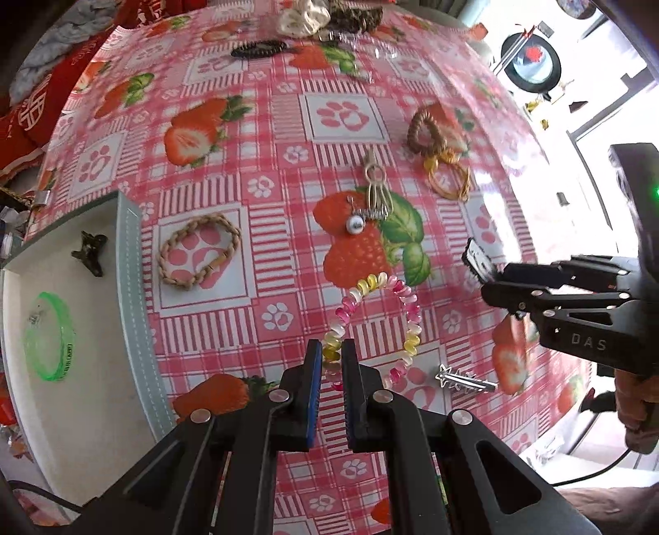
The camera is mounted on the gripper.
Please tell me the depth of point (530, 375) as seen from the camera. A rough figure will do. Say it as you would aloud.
One hundred eighty-eight millimetres.
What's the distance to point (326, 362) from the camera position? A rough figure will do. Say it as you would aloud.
One hundred twenty-one millimetres.
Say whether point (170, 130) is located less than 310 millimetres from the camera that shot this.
Yep.
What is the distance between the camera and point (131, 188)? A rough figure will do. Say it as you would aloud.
One hundred fifty-three millimetres.
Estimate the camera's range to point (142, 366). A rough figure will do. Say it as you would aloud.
One hundred fourteen millimetres.
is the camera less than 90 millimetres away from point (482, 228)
Nope.
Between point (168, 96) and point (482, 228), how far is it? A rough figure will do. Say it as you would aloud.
Three hundred forty-nine millimetres.
